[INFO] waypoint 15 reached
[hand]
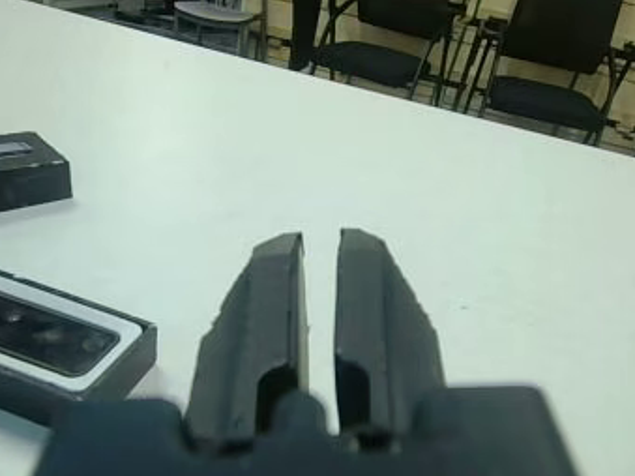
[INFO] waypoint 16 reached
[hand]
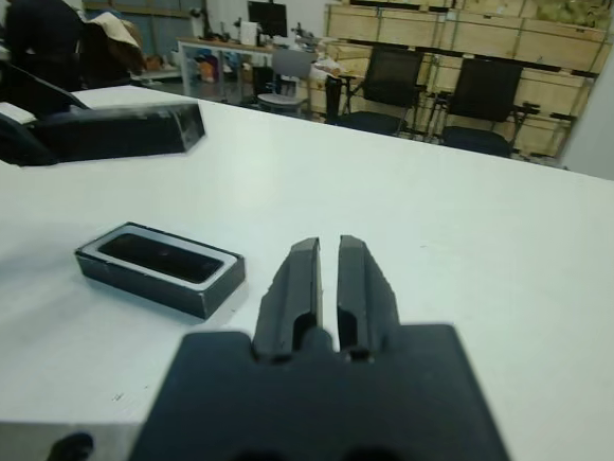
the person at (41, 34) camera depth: 70.2 inches
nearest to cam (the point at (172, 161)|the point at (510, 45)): The point at (172, 161)
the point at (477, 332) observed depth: 8.4 inches
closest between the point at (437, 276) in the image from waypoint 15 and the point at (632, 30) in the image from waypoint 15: The point at (437, 276) in the image from waypoint 15
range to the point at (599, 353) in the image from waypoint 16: 7.9 inches
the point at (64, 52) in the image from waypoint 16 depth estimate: 75.3 inches
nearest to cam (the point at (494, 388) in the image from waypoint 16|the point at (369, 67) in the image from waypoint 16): The point at (494, 388) in the image from waypoint 16
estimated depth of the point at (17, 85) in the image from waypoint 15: 20.8 inches
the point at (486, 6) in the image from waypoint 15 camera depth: 112.5 inches
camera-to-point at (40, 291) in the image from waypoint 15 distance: 9.6 inches
